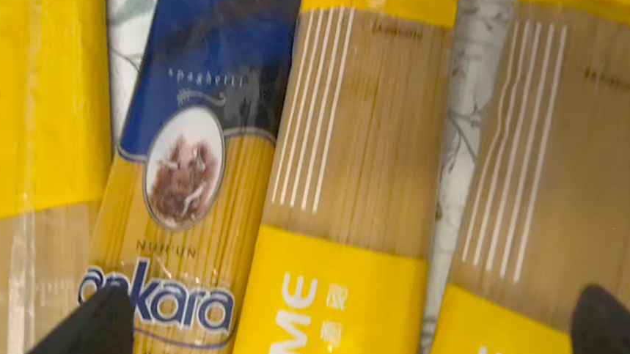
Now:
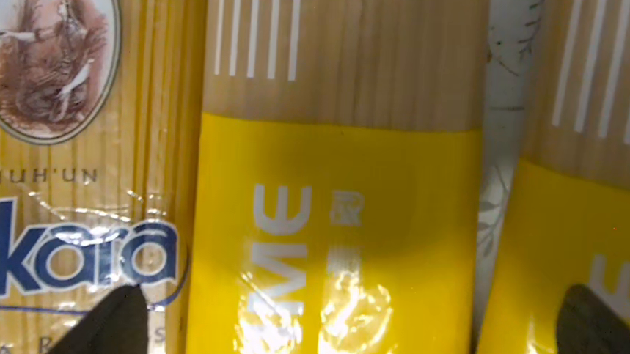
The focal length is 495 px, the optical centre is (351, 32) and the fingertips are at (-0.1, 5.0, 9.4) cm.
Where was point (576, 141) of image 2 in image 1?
[479, 273]
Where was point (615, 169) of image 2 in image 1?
[499, 293]
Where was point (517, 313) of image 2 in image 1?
out of view
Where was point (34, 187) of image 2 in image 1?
[160, 256]
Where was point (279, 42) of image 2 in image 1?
[310, 187]
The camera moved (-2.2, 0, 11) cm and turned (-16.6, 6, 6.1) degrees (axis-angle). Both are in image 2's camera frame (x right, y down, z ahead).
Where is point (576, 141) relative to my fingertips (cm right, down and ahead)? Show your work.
Same point in image 1: (479, 273)
Lens distortion: small
With the camera's turn undone = (479, 273) rotated by (16.6, -6, -6.1) degrees = (431, 100)
Disparity in x = 431 − 576 = -145 px
Pixels from centre = 431 − 351 = 80 px
Depth = (focal length × move right − pixels from centre × move ahead) / disparity = (495 × (-2.2) − 80 × 11) / (-145) = (-1089 − 880) / (-145) = -1969 / (-145) = 13.6 cm
Right of the camera ≈ 6.2 cm
Down from the camera ≈ 2.8 cm
From the fingertips = (right, down, depth) − fingertips = (6.2, 2.8, 13.6) − (-0.1, 5.0, 9.4) = (6.3, -2.2, 4.2) cm
Would the fingertips close on that exact spot? no
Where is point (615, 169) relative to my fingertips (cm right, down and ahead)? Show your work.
Same point in image 1: (499, 293)
Lens distortion: small
With the camera's turn undone = (499, 293) rotated by (16.6, -6, -6.1) degrees = (449, 114)
Disparity in x = 449 − 615 = -166 px
Pixels from centre = 449 − 351 = 98 px
Depth = (focal length × move right − pixels from centre × move ahead) / disparity = (495 × (-2.2) − 98 × 11) / (-166) = (-1089 − 1078) / (-166) = -2167 / (-166) = 13.1 cm
Right of the camera ≈ 7.0 cm
Down from the camera ≈ 3.4 cm
From the fingertips = (right, down, depth) − fingertips = (7.0, 3.4, 13.1) − (-0.1, 5.0, 9.4) = (7.1, -1.6, 3.7) cm
Would the fingertips close on that exact spot? no
